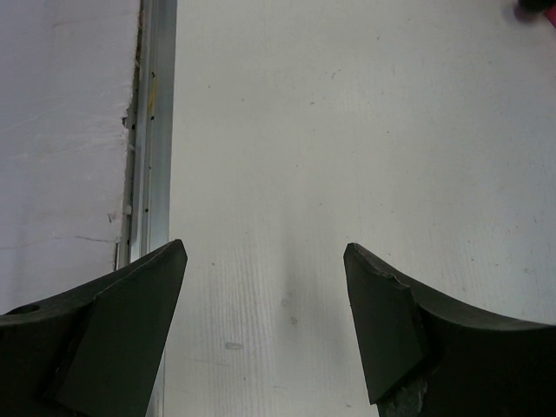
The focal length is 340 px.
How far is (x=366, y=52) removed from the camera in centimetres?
31.3

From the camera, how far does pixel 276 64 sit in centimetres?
32.3

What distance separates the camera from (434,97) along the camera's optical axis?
294mm

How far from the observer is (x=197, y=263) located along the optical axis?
28.8 centimetres

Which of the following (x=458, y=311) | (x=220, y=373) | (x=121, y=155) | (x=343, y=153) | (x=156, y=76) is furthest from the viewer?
(x=156, y=76)

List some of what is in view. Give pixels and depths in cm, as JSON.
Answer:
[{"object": "rail", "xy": [156, 130], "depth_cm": 33.1}]

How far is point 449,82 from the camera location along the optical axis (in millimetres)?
295

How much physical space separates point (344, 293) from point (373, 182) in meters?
0.094

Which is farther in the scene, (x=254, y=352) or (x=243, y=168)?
(x=243, y=168)

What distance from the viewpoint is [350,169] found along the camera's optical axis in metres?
0.289

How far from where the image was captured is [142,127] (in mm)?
336

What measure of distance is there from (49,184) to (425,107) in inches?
14.02

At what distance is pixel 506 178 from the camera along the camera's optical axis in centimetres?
27.0

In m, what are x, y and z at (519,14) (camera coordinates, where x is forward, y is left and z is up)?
(0.302, -0.215, 0.178)

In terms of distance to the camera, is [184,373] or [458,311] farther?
[184,373]

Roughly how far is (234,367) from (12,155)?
30.5 cm

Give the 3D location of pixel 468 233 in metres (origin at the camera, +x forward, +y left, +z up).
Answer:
(0.264, -0.149, -0.015)

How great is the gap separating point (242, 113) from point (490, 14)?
0.242 metres
